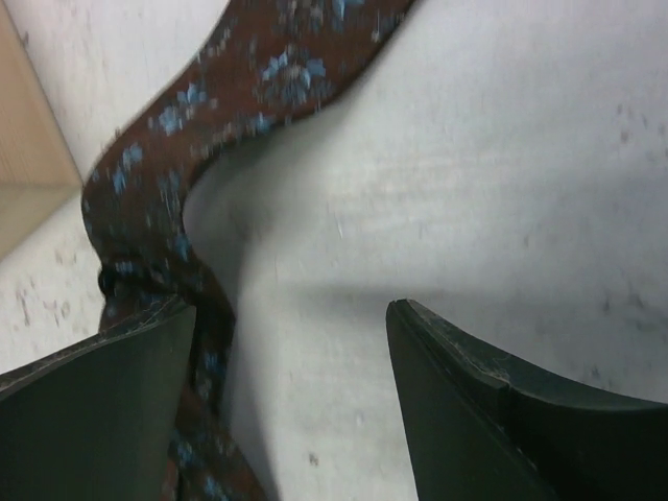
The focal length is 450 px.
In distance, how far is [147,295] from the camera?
0.20m

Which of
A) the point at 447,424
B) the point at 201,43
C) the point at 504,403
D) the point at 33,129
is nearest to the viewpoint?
the point at 504,403

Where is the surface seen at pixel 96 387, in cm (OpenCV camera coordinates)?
(-4.2, 2.5, 7.7)

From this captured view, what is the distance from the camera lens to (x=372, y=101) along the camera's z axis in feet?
0.59

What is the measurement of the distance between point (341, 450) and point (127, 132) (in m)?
0.16

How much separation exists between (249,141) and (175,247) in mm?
66

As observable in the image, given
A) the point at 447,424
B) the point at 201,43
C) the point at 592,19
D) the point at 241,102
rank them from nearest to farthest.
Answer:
1. the point at 447,424
2. the point at 592,19
3. the point at 241,102
4. the point at 201,43

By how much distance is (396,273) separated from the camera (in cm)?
18.4

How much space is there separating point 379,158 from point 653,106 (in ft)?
0.29

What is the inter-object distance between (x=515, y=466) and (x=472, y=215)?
11.7 centimetres

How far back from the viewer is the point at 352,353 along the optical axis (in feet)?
0.64

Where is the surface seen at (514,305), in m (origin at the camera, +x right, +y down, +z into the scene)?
(0.065, 0.020, 0.170)

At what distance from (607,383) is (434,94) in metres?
0.12

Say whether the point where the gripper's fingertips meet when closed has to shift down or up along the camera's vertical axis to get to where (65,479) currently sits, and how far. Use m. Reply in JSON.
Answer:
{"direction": "down", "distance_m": 0.018}

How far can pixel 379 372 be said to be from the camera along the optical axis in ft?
0.63

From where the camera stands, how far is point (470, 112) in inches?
6.66

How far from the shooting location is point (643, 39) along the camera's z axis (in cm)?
14.9

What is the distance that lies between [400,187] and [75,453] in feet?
0.47

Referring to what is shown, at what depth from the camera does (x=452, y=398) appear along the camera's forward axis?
0.09m

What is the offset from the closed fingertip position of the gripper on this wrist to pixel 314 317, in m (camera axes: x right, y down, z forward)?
(0.006, 0.011, 0.051)

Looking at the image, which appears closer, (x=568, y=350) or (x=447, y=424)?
(x=447, y=424)

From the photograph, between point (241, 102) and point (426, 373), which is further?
point (241, 102)

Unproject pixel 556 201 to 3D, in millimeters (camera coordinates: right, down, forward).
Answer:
(76, -17, 162)

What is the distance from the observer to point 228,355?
0.708 ft

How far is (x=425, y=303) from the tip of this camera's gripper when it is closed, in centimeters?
6.0

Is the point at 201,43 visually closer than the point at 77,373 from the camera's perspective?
No

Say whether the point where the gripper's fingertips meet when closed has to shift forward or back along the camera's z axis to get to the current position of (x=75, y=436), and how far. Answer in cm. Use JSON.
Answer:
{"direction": "back", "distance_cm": 7.9}
